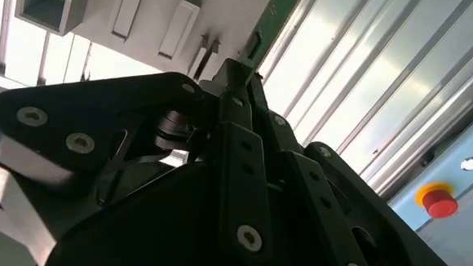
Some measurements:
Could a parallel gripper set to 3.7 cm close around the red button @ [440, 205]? Yes
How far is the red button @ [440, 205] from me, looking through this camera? Around 321 mm
